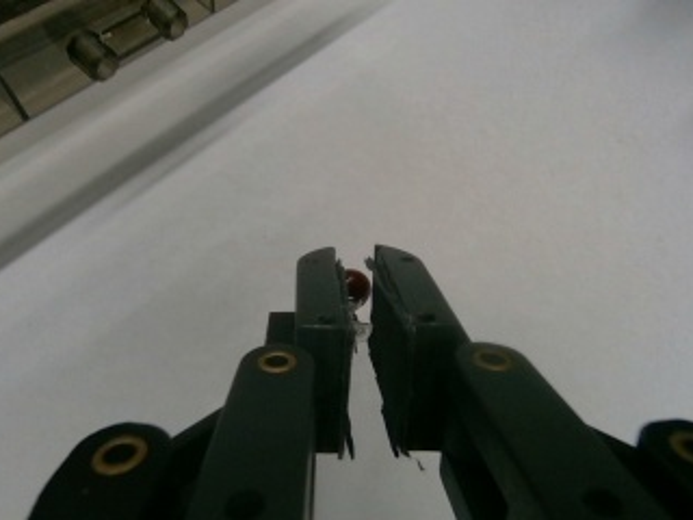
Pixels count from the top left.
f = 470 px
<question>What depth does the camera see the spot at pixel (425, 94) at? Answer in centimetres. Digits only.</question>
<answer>20.4</answer>
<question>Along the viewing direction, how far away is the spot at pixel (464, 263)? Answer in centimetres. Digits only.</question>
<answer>17.2</answer>
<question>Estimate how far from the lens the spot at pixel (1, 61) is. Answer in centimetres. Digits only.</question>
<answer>11.0</answer>
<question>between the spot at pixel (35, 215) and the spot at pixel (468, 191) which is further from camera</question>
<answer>spot at pixel (468, 191)</answer>
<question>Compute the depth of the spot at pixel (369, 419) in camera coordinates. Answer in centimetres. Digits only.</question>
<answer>14.3</answer>
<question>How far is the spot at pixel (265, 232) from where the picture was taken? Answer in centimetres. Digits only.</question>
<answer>16.4</answer>
